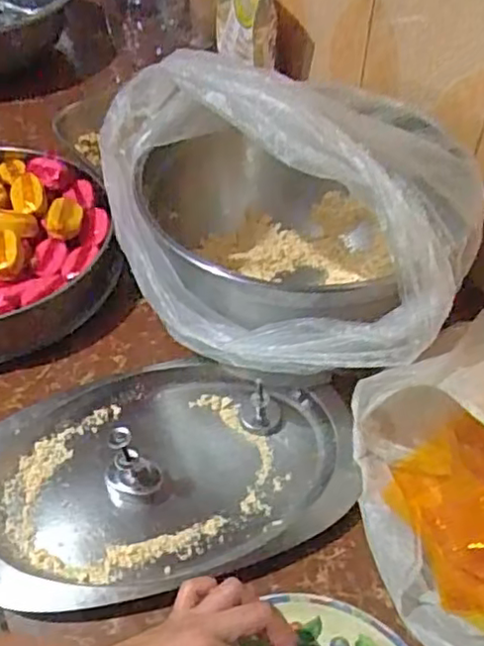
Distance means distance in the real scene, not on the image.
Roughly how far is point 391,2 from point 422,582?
59.7cm

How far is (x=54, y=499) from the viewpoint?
56.6cm

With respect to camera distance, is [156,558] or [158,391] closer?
[156,558]

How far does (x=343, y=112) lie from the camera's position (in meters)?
0.623

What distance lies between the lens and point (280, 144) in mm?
577

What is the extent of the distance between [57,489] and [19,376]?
14.5 centimetres

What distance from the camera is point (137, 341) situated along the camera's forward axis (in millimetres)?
694

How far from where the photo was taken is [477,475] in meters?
0.541

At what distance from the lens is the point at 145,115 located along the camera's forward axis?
2.208 feet

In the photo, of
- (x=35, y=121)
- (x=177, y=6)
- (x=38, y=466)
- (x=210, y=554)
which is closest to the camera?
(x=210, y=554)

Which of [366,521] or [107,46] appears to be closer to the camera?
[366,521]

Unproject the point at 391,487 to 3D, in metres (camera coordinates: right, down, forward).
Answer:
(0.129, 0.144, 0.552)

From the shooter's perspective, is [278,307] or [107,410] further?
[107,410]

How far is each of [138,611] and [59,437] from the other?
187mm

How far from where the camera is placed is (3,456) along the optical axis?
0.586 m

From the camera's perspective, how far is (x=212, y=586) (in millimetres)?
468

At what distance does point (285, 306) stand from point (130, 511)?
22.6 centimetres

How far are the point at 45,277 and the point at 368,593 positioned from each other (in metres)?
0.445

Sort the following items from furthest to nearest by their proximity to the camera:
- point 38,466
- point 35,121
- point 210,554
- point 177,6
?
point 177,6 > point 35,121 > point 38,466 > point 210,554

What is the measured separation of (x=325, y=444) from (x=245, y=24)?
61.3cm

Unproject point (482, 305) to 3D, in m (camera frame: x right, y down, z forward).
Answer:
(0.225, -0.015, 0.613)

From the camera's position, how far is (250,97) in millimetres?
595

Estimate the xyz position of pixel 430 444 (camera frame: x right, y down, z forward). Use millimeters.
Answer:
(165, 108, 562)
